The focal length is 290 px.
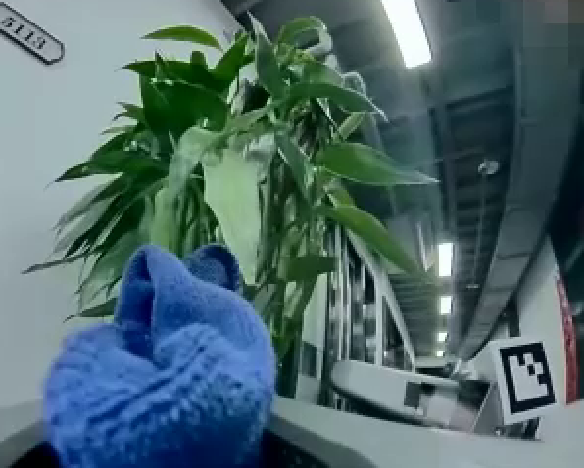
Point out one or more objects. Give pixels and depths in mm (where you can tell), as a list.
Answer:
- plant (238, 175): 258 mm
- cloth (163, 410)

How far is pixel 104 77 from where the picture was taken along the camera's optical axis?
73.6 cm

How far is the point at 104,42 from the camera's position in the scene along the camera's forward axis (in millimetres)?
761

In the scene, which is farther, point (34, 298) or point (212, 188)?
point (34, 298)

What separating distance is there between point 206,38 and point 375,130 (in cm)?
208.2

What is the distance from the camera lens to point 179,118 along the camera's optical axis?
16.13 inches

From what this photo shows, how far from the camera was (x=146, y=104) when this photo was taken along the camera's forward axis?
1.475 feet

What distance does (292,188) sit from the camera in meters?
0.422

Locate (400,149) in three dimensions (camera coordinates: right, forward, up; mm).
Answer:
(1088, 3057, 803)

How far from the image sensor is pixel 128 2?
912 millimetres

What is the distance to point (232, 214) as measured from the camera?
21.1cm

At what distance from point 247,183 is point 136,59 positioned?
3.269 feet

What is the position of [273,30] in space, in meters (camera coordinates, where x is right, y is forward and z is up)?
(-0.027, 2.074, 1.523)

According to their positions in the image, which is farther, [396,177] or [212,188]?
[396,177]

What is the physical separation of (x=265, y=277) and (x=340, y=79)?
303 mm

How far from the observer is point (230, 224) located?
202 mm

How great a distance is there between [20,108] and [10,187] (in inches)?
8.62

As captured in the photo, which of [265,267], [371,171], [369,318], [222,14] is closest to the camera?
[265,267]
